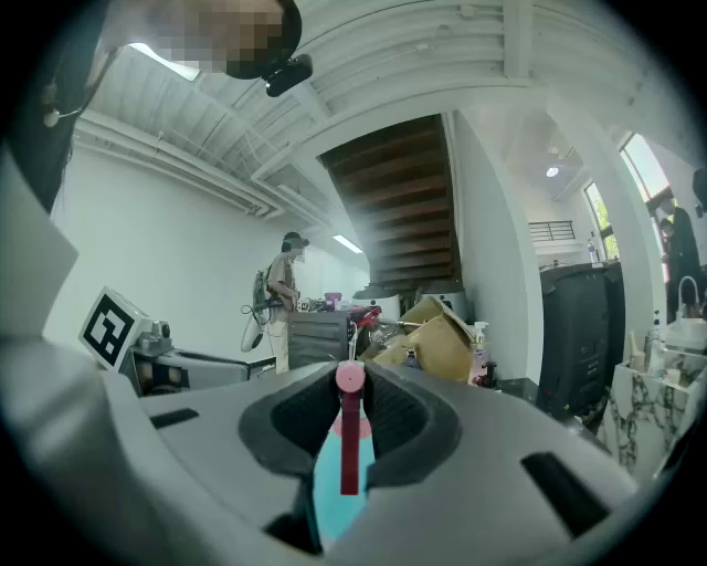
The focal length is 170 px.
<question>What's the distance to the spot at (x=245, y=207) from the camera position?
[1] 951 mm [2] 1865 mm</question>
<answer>2</answer>
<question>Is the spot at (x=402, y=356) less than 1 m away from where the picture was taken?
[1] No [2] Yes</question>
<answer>2</answer>
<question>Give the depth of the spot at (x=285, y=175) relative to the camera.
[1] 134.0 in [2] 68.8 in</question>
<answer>2</answer>
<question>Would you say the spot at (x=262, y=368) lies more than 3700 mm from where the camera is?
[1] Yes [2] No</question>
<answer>2</answer>
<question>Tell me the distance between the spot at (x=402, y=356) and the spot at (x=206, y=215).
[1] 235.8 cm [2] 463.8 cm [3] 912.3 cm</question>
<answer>1</answer>
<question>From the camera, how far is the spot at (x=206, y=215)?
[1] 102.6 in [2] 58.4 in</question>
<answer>2</answer>
